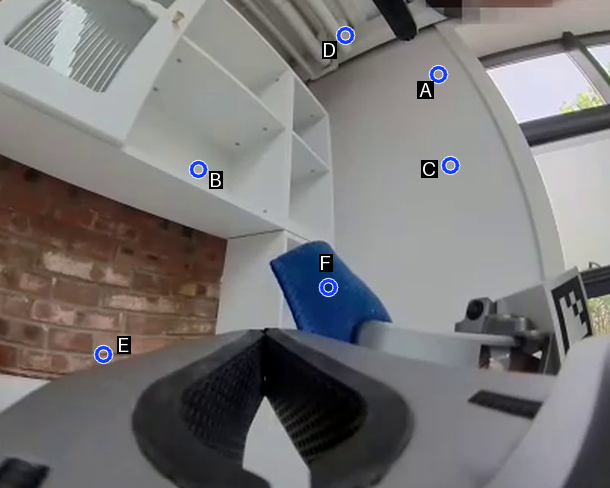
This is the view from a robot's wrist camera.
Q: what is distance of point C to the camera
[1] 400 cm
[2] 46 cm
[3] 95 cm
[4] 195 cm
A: 3
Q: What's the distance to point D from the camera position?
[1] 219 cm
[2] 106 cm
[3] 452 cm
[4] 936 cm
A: 2
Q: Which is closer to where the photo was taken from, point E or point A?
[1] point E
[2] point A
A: 1
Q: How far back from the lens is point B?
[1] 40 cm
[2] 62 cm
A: 2
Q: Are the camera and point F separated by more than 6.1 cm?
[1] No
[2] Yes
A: 2
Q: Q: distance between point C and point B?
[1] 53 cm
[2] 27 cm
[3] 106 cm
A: 3
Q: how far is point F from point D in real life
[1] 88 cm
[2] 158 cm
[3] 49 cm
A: 2
